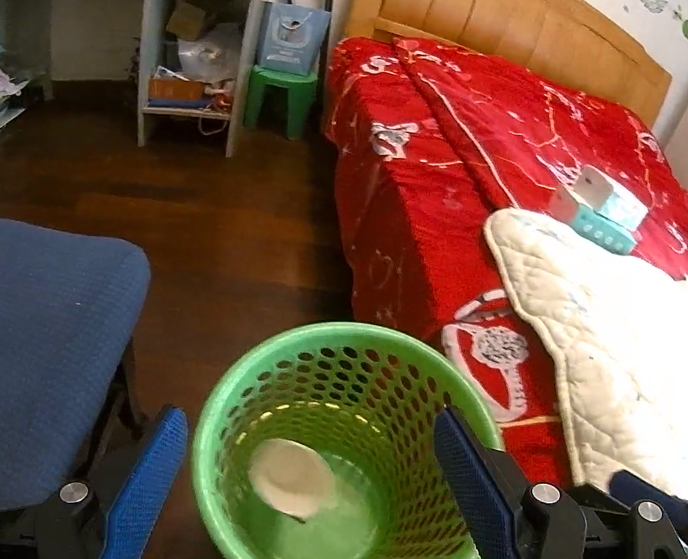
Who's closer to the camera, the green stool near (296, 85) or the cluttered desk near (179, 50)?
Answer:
the cluttered desk
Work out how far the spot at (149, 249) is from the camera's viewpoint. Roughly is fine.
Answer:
988 millimeters
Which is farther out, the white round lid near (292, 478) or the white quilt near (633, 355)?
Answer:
the white round lid
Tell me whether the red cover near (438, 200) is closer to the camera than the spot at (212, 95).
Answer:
yes
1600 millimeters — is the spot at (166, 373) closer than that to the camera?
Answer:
yes
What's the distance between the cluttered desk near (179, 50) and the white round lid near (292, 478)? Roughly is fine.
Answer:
1371 millimeters
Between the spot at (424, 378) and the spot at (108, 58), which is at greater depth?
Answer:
the spot at (108, 58)
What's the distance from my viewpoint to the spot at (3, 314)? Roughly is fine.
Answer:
289 millimeters
